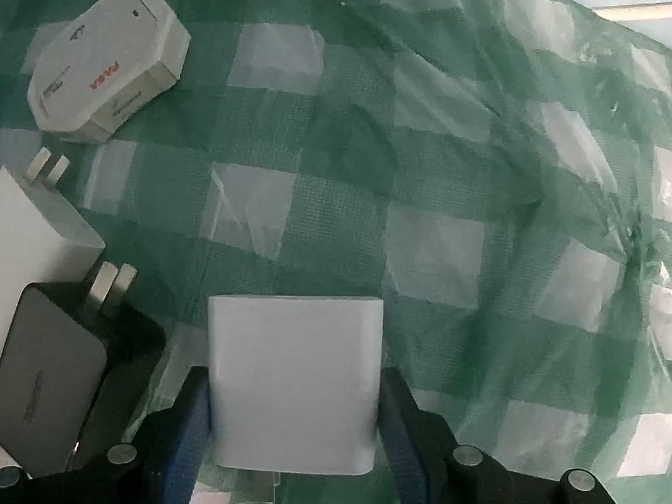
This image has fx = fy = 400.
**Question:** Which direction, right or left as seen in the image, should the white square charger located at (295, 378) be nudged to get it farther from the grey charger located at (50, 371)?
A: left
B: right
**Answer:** B

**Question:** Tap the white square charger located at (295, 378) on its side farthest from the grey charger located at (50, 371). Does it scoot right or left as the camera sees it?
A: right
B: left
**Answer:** B

